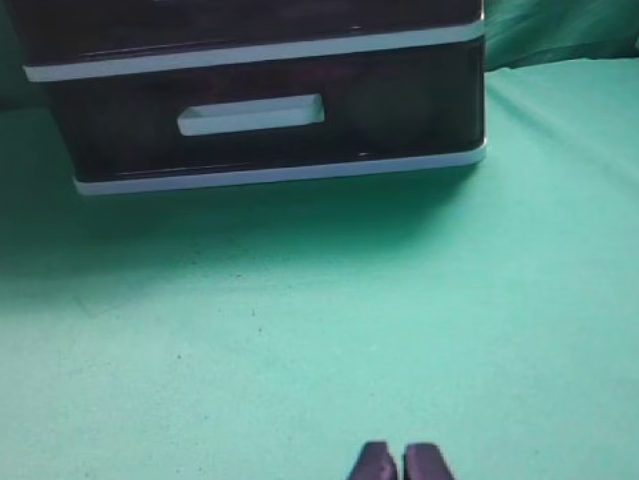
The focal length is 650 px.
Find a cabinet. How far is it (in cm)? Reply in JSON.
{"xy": [276, 165], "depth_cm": 49.8}
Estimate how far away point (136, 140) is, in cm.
49.4
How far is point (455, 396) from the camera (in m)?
0.312
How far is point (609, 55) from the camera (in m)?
0.645
